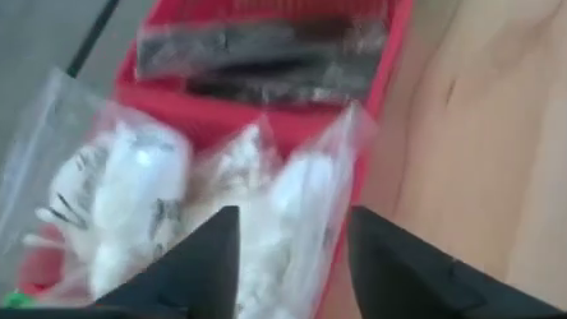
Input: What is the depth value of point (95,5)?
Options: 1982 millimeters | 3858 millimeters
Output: 1982 millimeters
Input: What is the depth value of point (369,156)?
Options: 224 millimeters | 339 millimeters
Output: 224 millimeters
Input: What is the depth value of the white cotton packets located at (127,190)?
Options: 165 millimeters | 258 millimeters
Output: 165 millimeters
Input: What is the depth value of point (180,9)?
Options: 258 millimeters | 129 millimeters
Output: 258 millimeters
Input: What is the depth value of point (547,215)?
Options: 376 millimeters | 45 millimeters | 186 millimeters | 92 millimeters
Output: 186 millimeters
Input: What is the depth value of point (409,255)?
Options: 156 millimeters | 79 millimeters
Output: 79 millimeters
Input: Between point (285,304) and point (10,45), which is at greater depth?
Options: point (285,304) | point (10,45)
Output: point (10,45)
